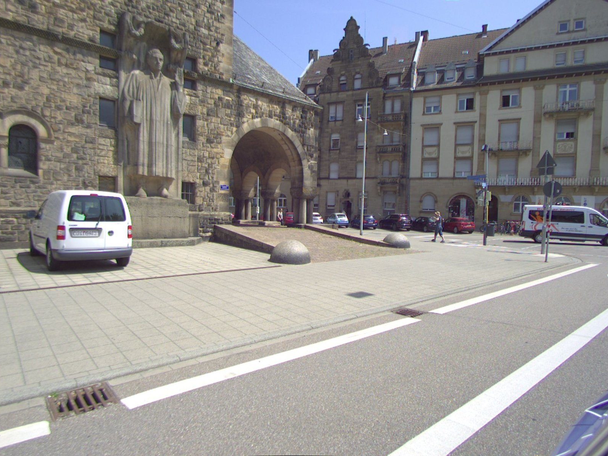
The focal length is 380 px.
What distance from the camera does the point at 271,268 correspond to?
33.0 ft

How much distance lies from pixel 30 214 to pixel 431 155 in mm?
41341

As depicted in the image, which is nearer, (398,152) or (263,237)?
(263,237)

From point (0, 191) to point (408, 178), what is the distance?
130 feet

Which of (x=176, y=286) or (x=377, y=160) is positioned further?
(x=377, y=160)

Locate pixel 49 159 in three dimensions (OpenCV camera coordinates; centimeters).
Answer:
(-834, -216, 1214)

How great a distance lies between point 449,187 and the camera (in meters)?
42.6

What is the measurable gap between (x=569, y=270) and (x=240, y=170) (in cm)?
1796

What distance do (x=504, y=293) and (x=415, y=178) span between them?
3759 cm

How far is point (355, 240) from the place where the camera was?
17.7 meters

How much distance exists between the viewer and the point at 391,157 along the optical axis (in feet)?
148

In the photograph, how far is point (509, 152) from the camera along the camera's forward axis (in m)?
40.2

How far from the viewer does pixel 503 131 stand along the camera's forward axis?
40.5m

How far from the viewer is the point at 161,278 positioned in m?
8.12

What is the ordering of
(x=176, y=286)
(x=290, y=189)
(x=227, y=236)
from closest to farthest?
(x=176, y=286), (x=227, y=236), (x=290, y=189)

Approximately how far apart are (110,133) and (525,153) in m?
40.0

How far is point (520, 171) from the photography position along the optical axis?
3983 centimetres

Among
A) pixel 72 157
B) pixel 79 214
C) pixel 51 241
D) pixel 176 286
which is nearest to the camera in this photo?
pixel 176 286

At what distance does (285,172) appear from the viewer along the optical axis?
2233cm

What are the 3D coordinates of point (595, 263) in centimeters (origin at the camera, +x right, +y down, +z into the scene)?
(1032, 121, 1367)

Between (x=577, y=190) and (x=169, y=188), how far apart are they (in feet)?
130

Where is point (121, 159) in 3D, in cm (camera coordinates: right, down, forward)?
(-670, -241, 1359)

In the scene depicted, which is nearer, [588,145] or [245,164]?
[245,164]
